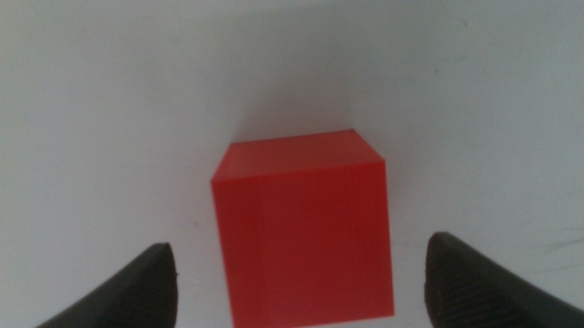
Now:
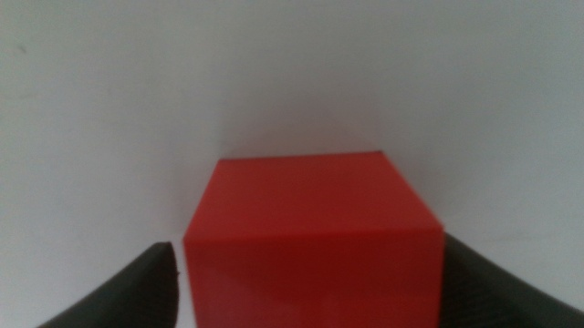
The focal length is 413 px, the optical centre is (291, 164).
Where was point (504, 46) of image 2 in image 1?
out of view
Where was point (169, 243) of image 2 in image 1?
on the gripper
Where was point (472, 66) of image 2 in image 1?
out of view
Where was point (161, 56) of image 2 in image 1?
[557, 15]
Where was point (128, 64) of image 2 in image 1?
[534, 22]
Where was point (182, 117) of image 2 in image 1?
[568, 62]
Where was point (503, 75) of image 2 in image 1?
out of view
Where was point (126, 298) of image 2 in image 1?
on the gripper
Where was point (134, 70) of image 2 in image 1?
[538, 27]
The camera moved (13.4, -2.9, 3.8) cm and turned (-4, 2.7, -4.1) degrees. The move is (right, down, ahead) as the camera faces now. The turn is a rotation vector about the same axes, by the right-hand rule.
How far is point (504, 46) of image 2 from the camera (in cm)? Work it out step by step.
Same point in image 1: out of view, so can't triangulate
Depth by eye ≈ 13.4 cm
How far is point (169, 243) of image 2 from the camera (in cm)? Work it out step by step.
Same point in image 1: it moves with the camera, so can't triangulate
Depth by eye ≈ 11.5 cm
